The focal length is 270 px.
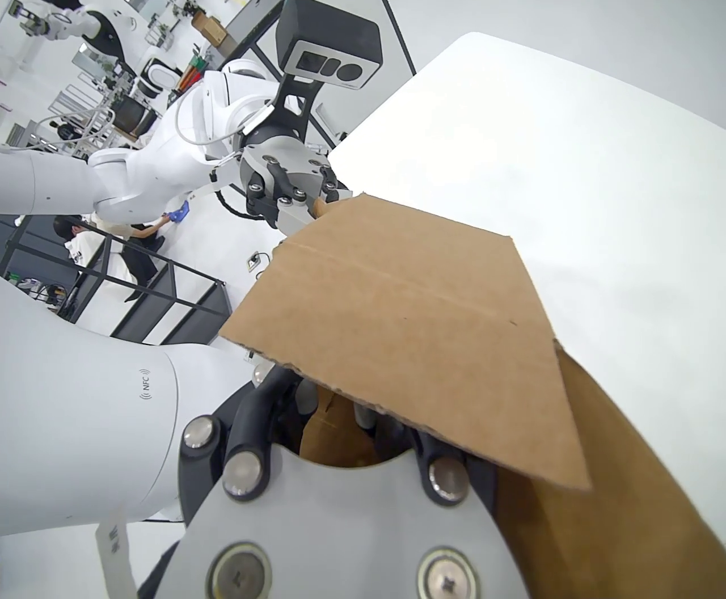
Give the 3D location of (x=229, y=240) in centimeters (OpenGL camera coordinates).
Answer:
(-99.2, 39.8, -219.7)

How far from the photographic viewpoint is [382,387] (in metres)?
0.061

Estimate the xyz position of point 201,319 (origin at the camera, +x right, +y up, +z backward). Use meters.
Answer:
(-0.985, -0.187, -1.773)

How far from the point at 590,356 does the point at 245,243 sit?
6.989 ft

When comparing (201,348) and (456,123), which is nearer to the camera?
(201,348)

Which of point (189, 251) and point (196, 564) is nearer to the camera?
point (196, 564)

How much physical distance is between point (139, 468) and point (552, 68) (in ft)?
2.764

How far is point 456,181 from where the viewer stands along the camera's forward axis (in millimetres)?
480

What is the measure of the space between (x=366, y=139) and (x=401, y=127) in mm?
93

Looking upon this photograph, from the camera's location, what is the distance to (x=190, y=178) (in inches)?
14.43

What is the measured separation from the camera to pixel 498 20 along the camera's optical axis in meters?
1.470

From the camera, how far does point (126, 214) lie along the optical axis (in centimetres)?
43.3

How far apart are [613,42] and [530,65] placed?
4.020ft

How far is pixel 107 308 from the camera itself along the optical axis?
7.039 ft

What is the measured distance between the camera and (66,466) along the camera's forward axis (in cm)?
22.4

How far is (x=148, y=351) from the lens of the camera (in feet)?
1.152
